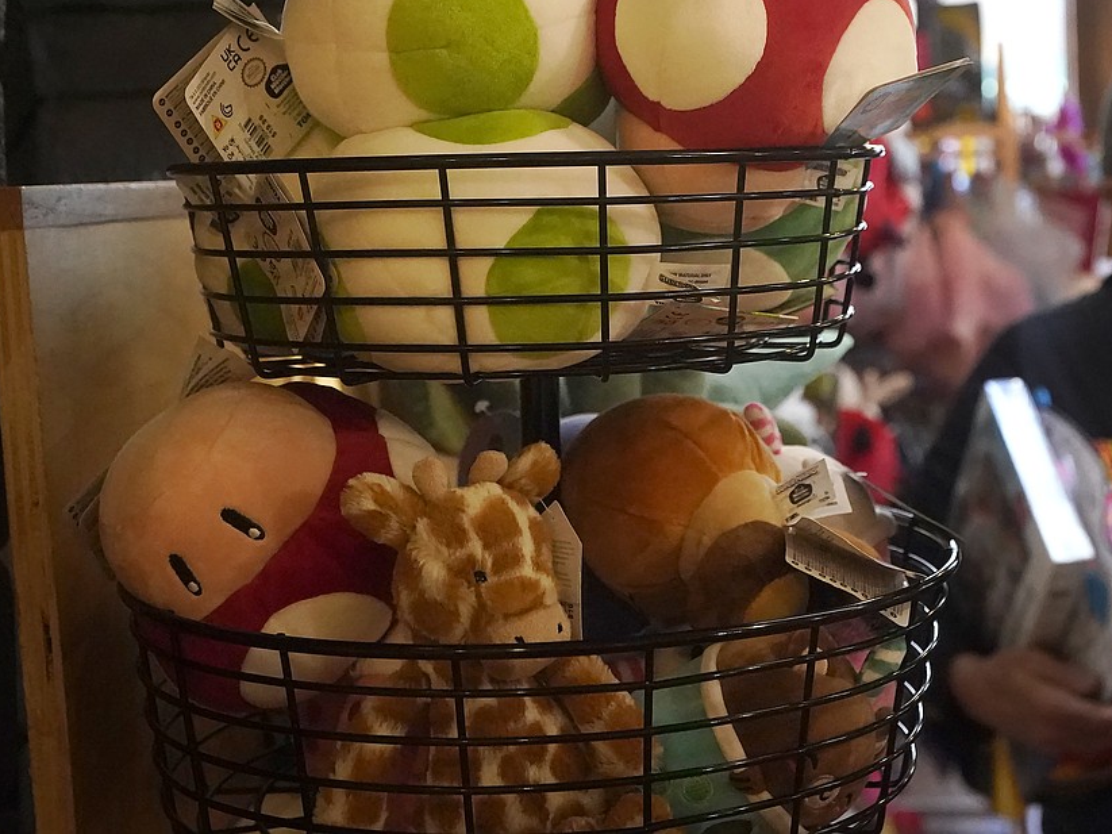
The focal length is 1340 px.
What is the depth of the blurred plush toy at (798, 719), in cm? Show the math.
Edge pixels: (808, 630), (808, 832)
Actual size ≈ 7.6 cm
Apparent size = 832 - 630 = 202 px
Depth = focal length · actual size / apparent size = 1340 · 7.6 / 202 = 50.4 cm
